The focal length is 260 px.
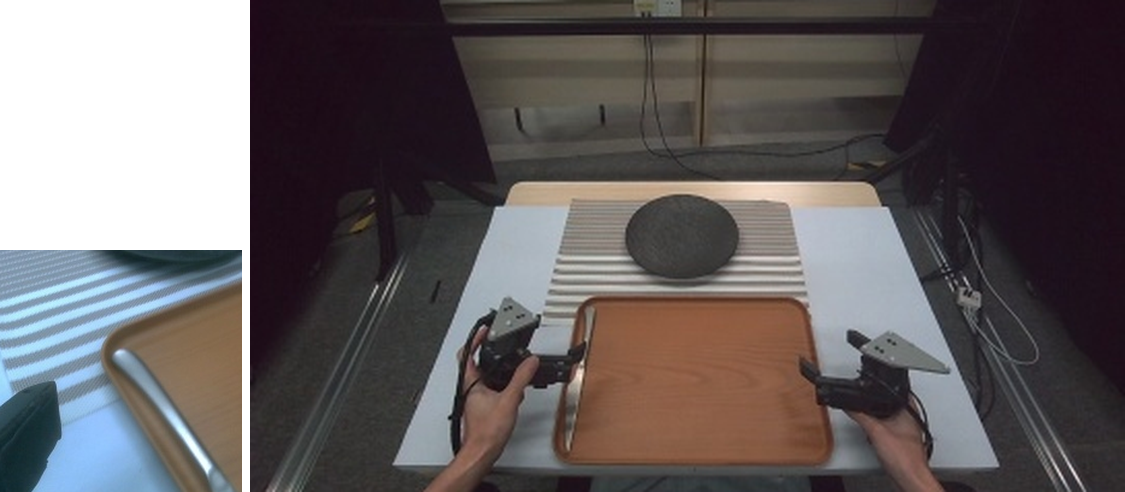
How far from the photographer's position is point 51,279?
27.2 centimetres

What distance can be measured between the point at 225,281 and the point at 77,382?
183 mm

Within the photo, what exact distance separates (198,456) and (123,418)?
5.3 centimetres

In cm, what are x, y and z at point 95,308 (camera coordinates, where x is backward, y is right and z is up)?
(-24.0, -2.2, 5.6)

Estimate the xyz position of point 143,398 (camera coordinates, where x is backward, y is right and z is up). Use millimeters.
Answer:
(-175, 16, -19)

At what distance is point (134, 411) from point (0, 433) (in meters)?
0.102

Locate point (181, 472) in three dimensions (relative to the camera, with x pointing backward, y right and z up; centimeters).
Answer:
(-14.4, 3.4, -5.7)

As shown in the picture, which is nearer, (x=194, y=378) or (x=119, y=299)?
(x=194, y=378)

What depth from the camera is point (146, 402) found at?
0.173m

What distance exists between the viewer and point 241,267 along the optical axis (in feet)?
0.897

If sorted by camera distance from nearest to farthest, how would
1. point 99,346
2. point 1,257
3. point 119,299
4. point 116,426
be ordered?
point 116,426
point 99,346
point 119,299
point 1,257

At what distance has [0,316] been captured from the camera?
0.238 meters

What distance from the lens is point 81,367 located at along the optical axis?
19.9cm

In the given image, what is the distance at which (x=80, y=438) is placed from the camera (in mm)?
164

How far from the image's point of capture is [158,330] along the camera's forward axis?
213 mm

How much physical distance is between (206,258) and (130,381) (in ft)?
0.531

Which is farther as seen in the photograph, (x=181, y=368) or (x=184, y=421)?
(x=181, y=368)

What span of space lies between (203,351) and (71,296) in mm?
135

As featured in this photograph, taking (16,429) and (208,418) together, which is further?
(208,418)

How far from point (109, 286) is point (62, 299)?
0.155 ft

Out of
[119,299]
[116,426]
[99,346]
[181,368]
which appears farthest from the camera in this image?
[119,299]

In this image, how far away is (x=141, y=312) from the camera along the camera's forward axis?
0.771 ft

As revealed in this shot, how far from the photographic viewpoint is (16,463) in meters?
0.067
